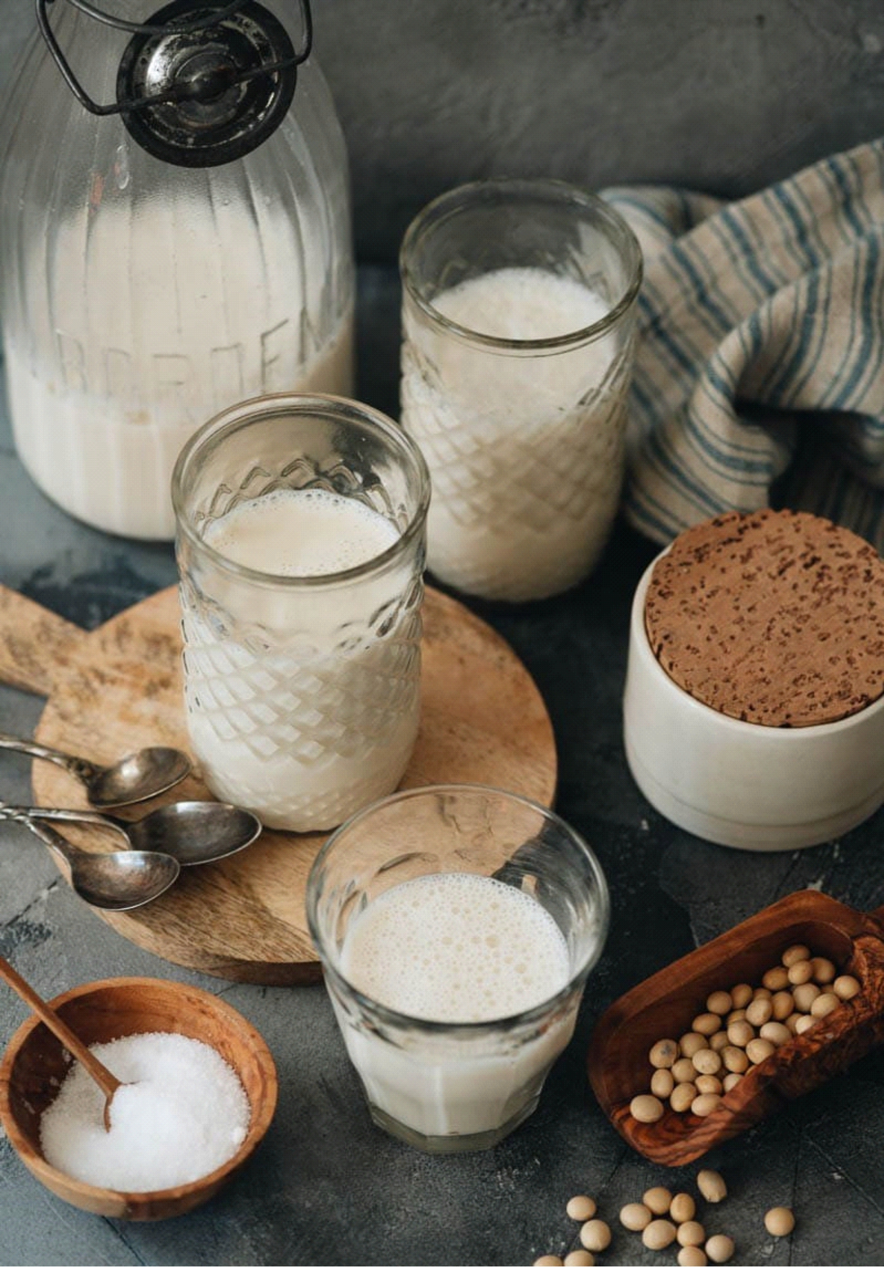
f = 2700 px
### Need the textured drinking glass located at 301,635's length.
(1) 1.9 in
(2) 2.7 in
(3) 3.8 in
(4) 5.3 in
4

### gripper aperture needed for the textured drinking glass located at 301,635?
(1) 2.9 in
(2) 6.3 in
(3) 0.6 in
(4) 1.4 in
1

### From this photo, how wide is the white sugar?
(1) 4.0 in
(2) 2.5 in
2

